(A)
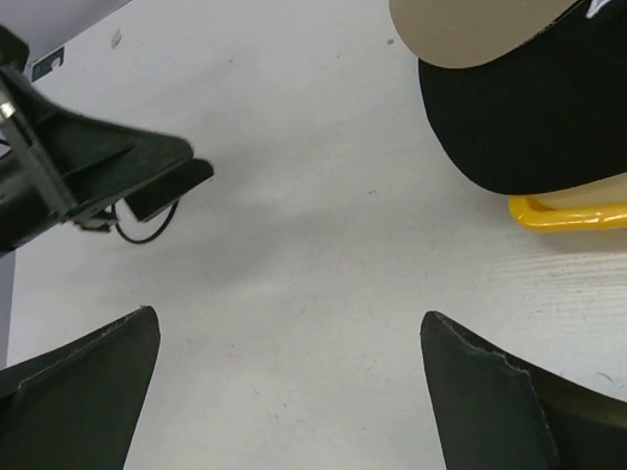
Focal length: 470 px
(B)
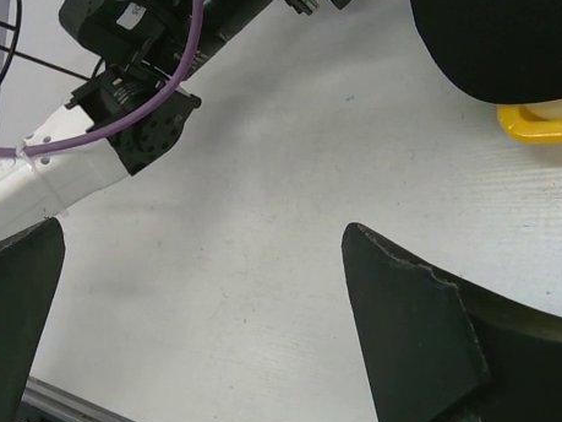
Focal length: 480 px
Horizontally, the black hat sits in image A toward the right.
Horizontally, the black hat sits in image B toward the right.
